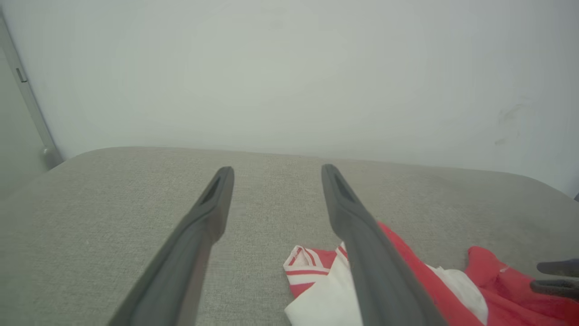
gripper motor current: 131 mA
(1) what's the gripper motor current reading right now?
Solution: 131 mA
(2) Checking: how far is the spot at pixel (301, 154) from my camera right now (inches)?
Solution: 26.8 inches
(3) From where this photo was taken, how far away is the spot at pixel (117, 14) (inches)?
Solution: 19.5 inches
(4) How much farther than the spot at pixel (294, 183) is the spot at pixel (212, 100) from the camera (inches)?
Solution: 8.4 inches
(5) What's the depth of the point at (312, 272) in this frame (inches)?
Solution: 8.8 inches
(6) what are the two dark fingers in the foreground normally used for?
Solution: they're used for gripping and picking things up.
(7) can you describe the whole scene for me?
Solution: two dark gripper fingers reach out over a plain grey surface with a pale wall behind it. some red and white fabric lies crumpled toward the lower right. at the right edge, the tips of what looks like another dark gripper poke into view.
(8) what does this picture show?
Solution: a gripper's view of a grey surface with crumpled red and white cloth on it, in front of a pale wall.
